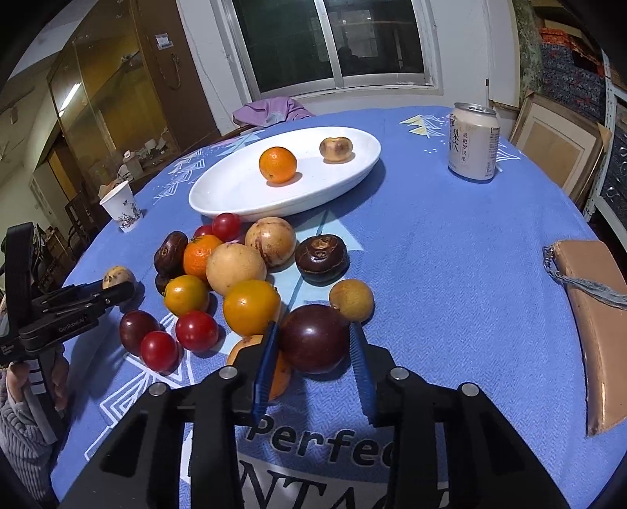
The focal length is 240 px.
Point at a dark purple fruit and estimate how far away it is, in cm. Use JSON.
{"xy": [313, 338], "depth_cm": 11.1}
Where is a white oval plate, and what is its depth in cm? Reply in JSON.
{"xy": [234, 188], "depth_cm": 32.1}
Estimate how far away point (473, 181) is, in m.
0.236
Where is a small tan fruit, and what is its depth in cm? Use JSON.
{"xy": [350, 299], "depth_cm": 13.9}
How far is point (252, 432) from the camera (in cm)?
11.1
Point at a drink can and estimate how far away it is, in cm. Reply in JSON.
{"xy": [472, 141], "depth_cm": 19.9}
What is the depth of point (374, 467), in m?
0.087
